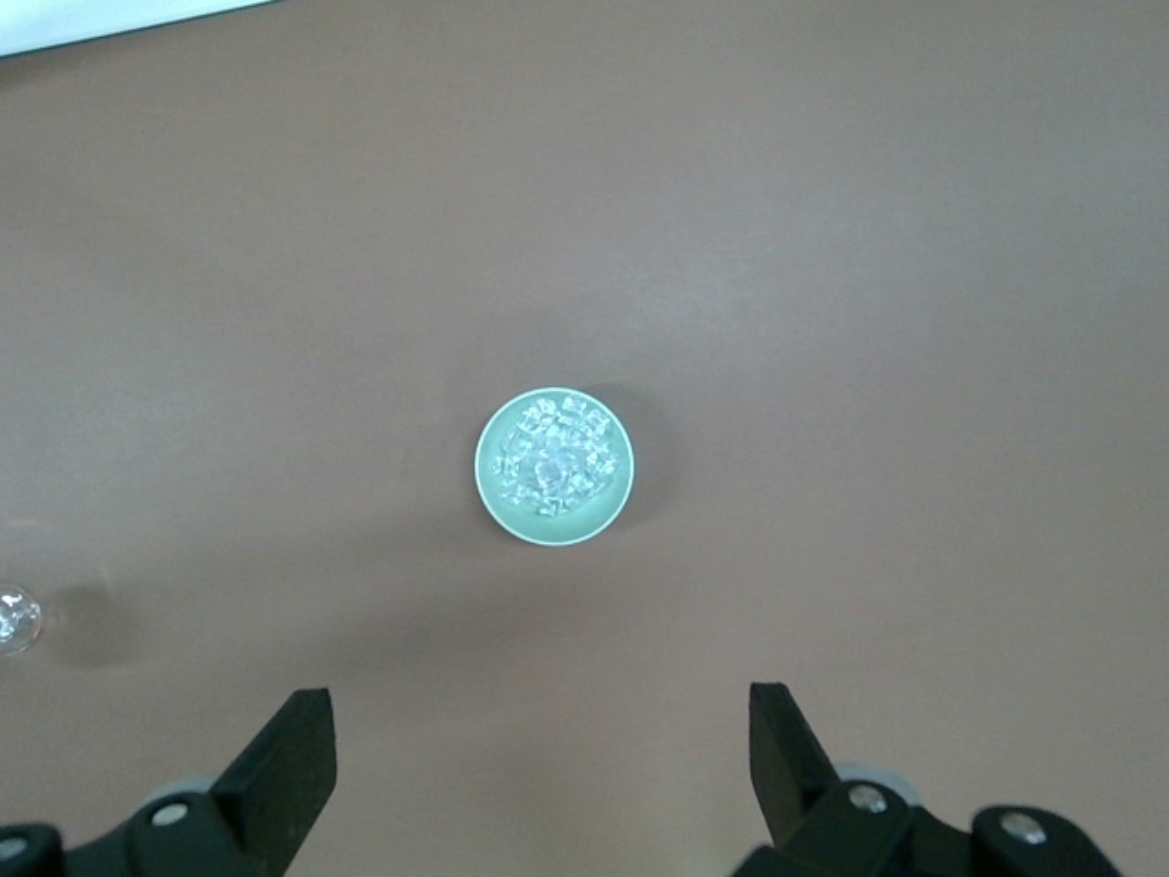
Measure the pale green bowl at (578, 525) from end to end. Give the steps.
True size: about 13.6 cm
Endpoints: (554, 388), (554, 545)
Size in the image = 545 - 388 = 157 px
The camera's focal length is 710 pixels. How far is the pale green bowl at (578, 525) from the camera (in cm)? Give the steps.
Depth = focal length * true size / size in the image = 710 * 13.6 / 157 = 61.5 cm
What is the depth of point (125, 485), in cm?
66.3
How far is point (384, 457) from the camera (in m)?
0.654
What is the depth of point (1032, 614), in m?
0.646
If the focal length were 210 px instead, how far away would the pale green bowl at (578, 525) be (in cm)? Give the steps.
Depth = focal length * true size / size in the image = 210 * 13.6 / 157 = 18.2 cm
